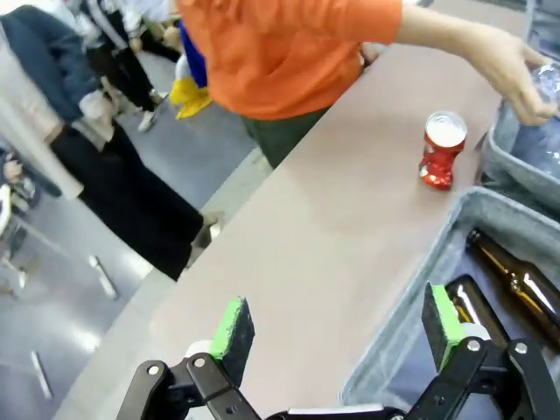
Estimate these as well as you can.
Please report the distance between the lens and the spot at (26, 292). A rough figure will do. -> Its depth is about 220 centimetres.
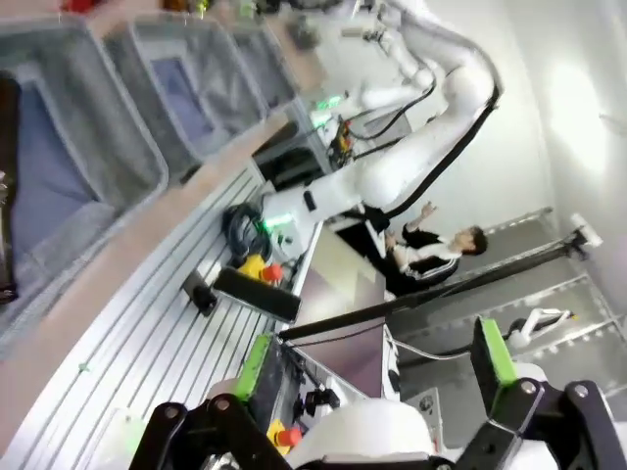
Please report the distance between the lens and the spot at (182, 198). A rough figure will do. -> Its depth is about 49 centimetres.
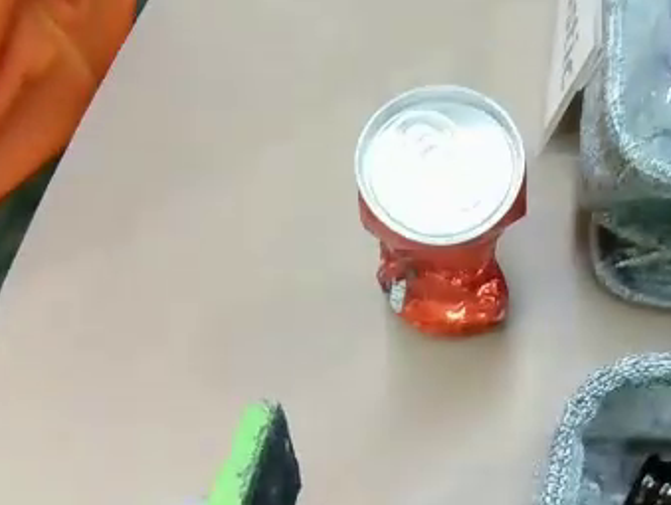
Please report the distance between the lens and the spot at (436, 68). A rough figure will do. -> Its depth is about 39 centimetres.
